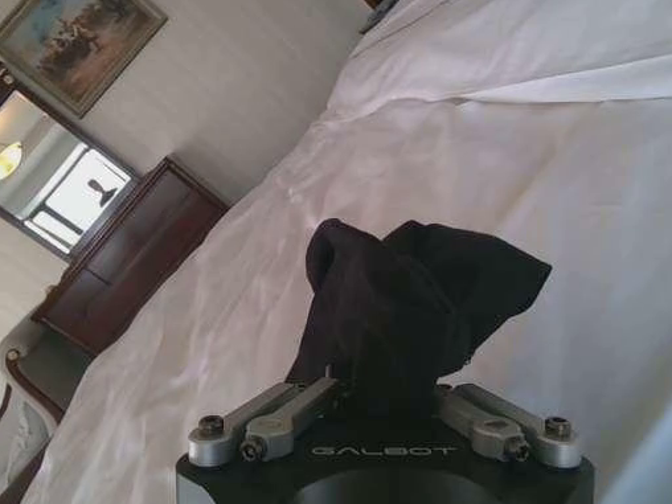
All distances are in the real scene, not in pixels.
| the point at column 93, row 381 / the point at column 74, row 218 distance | 2.2 m |
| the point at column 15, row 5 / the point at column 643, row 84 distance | 3.5 m |
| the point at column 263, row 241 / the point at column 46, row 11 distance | 2.8 m |
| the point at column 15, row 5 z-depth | 2.9 m |
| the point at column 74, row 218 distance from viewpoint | 3.2 m |
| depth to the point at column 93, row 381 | 1.3 m |
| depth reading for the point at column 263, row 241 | 1.0 m |
